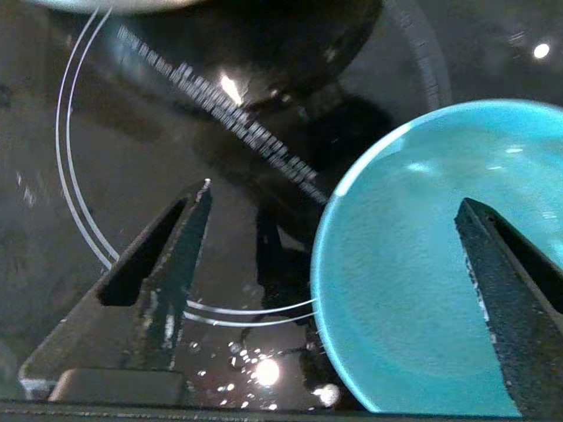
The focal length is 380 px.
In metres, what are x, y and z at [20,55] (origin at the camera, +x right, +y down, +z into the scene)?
(-0.119, -0.071, 0.177)

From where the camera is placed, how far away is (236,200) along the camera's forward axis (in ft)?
0.548

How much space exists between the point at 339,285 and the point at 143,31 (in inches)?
5.49

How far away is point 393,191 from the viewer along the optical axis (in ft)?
0.494

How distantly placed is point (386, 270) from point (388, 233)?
0.015 meters

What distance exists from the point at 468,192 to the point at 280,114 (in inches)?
3.32

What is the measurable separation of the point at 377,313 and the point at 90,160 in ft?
0.469

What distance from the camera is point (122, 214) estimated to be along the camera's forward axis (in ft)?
0.573

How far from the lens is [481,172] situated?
14.6cm

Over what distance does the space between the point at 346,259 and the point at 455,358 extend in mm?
60

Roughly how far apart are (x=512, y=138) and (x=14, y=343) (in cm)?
23.1

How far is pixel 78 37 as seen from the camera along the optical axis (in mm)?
173

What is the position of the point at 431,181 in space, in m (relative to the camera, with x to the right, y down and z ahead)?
(0.061, -0.012, 0.149)

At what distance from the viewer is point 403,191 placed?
15.1 centimetres

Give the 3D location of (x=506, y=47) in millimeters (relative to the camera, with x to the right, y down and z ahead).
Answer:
(98, -71, 158)

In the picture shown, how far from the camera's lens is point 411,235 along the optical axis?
0.497ft

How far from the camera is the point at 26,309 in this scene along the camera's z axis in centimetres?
17.9

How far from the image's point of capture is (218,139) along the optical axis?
0.167 m
